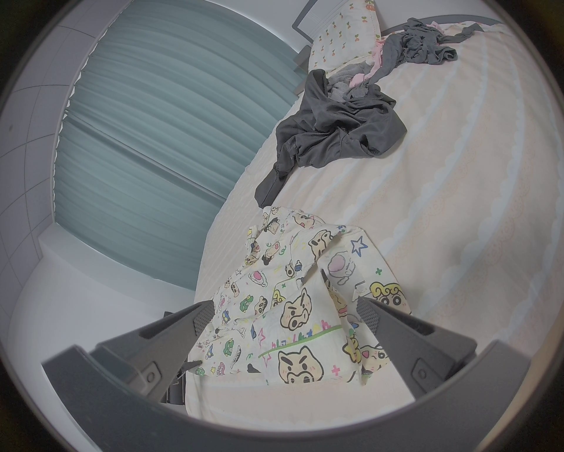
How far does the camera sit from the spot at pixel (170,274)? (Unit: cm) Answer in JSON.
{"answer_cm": 192.2}
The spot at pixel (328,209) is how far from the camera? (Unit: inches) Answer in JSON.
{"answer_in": 9.9}
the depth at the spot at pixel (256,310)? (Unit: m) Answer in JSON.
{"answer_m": 0.279}
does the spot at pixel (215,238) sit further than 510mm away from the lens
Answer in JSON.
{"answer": true}
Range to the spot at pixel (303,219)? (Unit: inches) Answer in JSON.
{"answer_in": 10.3}
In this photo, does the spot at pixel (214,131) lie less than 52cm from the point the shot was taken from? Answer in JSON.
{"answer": false}
